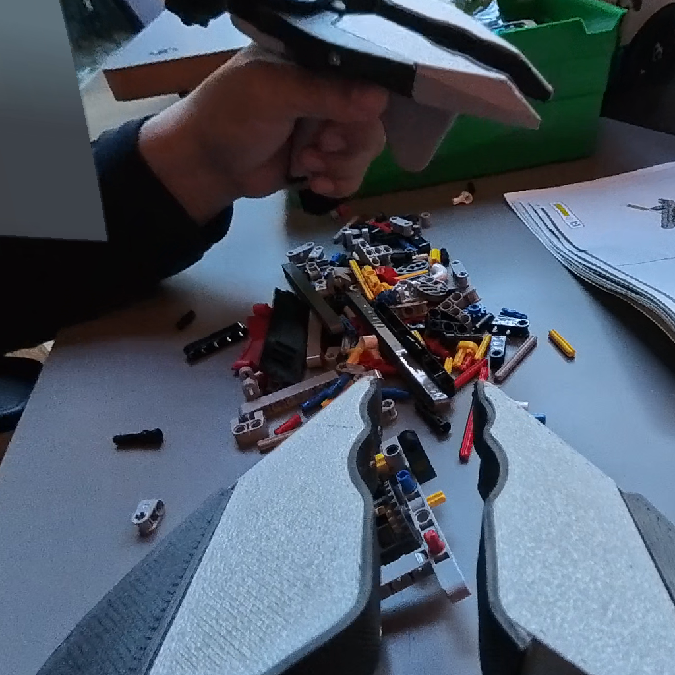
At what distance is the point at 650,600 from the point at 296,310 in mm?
295

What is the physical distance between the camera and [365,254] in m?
0.382

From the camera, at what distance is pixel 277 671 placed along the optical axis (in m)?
0.060

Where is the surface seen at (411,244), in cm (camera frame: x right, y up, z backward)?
(5.6, 6.2, -40.0)

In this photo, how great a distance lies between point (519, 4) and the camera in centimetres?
59.3

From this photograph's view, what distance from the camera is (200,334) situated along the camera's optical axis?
36.6 cm

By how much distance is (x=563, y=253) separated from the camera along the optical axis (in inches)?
13.64

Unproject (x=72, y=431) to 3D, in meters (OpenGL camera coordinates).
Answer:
(-0.139, -0.055, -0.309)

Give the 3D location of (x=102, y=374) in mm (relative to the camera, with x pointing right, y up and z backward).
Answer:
(-138, -28, -350)

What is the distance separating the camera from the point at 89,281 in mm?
410

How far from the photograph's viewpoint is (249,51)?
32.1 cm

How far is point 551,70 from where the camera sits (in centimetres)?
43.5

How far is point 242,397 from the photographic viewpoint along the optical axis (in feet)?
0.985

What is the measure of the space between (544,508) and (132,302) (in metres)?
0.393
